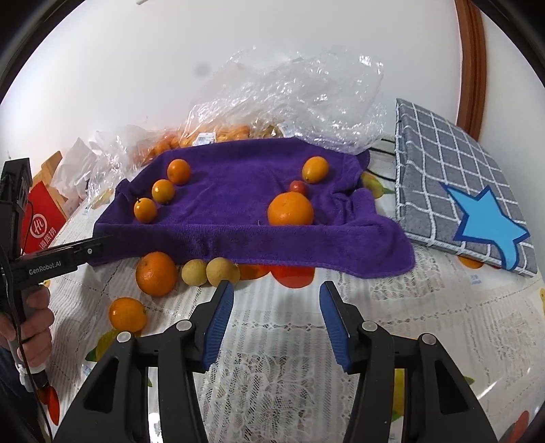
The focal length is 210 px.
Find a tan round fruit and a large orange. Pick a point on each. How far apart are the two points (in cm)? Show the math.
Tan round fruit: pixel (220, 270), depth ~ 15.9 cm
Large orange: pixel (156, 270), depth ~ 15.6 cm
Offset across the image ~ 5.9 cm
Depth offset = 15.9 - 15.6 = 0.3 cm
Distance = sqrt(offset across the image**2 + depth offset**2) = sqrt(5.9**2 + 0.3**2) = 5.9 cm
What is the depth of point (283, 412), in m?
0.10
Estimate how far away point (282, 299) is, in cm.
16.1
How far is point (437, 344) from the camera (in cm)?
5.8
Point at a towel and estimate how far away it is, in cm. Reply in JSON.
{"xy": [216, 216], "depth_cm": 23.5}
